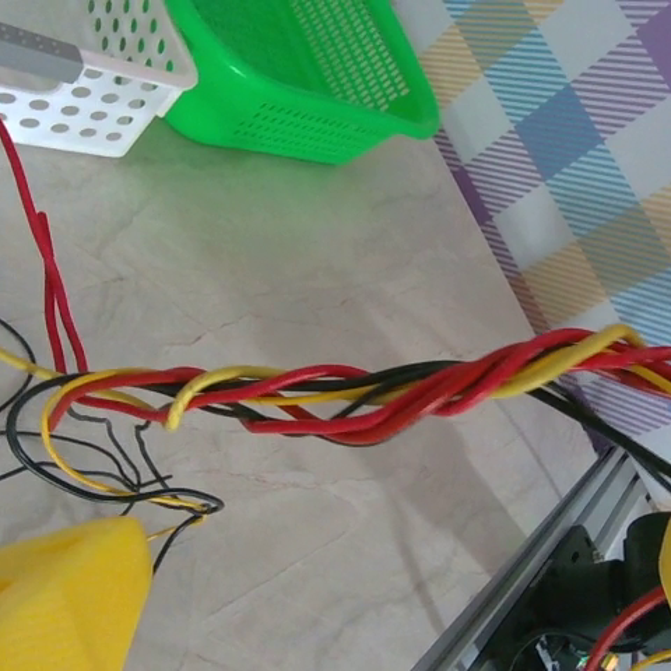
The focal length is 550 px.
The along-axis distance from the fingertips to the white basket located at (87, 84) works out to 229 mm.
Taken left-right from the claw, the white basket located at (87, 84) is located 155 mm left.
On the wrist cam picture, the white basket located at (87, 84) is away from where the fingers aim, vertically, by 67 mm up.
